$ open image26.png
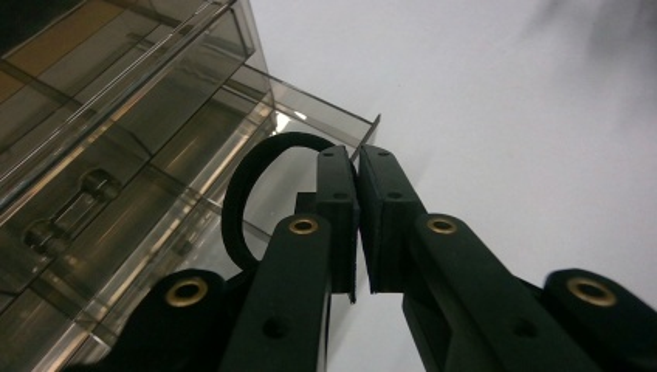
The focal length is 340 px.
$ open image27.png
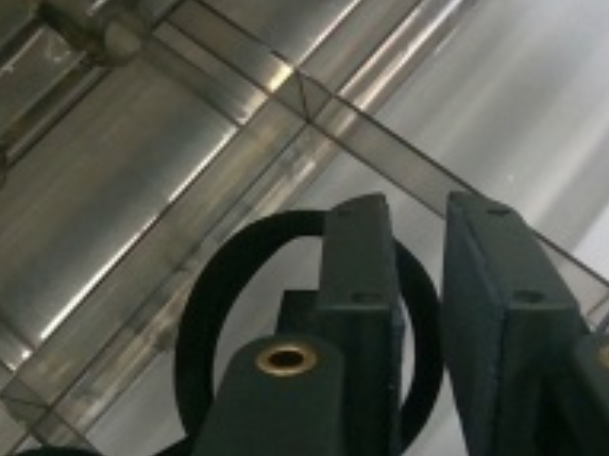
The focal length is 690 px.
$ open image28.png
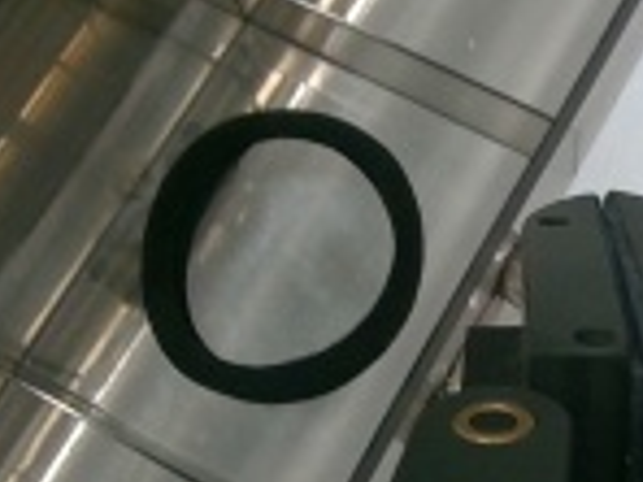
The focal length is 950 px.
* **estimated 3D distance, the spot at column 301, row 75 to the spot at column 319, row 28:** 0.4 inches.
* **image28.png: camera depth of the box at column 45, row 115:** 6.5 inches.
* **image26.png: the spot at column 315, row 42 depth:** 11.5 inches.
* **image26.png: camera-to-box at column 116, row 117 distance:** 5.1 inches.
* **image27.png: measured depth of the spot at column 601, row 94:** 6.7 inches.
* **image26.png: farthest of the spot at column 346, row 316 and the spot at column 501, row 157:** The spot at column 501, row 157.
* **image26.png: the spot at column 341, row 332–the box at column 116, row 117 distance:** 5.7 inches.
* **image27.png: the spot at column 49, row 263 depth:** 6.0 inches.
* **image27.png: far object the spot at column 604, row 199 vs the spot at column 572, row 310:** The spot at column 604, row 199.
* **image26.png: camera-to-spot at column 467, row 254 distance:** 2.6 inches.
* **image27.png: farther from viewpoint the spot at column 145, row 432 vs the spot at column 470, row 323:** The spot at column 145, row 432.
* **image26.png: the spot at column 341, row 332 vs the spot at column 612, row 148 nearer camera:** The spot at column 341, row 332.
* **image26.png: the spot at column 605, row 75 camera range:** 9.9 inches.
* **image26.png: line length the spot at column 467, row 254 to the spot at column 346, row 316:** 5.1 inches.
